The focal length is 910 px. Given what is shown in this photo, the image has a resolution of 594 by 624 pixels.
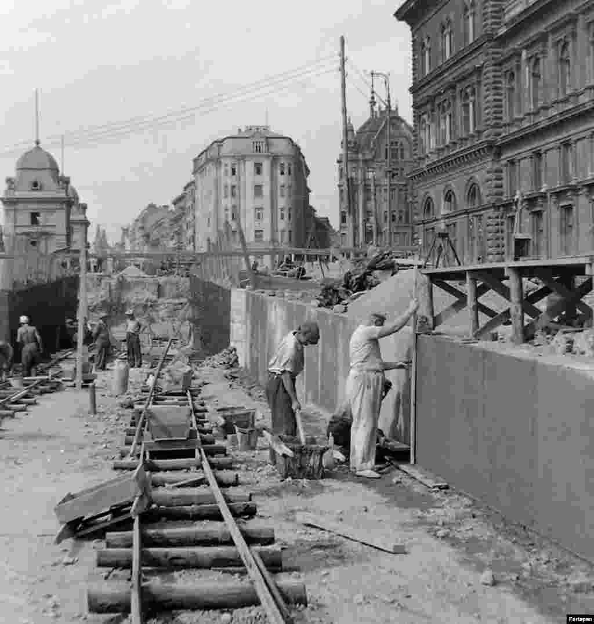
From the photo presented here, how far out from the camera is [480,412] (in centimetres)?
870

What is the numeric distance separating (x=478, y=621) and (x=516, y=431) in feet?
7.61

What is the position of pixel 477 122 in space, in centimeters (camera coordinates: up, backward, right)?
(934, -4494, 891)

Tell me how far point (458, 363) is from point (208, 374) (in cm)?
1584

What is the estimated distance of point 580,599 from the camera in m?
6.16

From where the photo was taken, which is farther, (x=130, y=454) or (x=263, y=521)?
(x=130, y=454)

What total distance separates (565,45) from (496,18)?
7358mm

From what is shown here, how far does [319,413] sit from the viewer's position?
51.1 feet

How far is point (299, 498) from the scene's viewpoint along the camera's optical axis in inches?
370

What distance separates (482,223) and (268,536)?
125 ft

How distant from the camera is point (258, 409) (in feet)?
56.2

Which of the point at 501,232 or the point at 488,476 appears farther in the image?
the point at 501,232

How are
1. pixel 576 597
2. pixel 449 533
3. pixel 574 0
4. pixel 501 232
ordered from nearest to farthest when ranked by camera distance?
pixel 576 597 < pixel 449 533 < pixel 574 0 < pixel 501 232

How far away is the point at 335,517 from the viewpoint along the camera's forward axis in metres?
8.52

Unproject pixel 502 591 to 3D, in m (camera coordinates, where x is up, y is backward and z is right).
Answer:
(-1.97, -6.41, 1.44)

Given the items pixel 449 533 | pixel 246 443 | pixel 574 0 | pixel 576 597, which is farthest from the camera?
pixel 574 0

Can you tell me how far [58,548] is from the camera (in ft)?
24.9

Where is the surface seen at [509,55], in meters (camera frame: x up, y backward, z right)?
(11.79, -41.84, 9.76)

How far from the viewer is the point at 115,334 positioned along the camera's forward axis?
4997 cm

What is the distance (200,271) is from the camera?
1825 inches

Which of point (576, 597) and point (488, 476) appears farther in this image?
point (488, 476)

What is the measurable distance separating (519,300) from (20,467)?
6.57 metres

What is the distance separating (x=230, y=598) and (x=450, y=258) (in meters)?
40.1
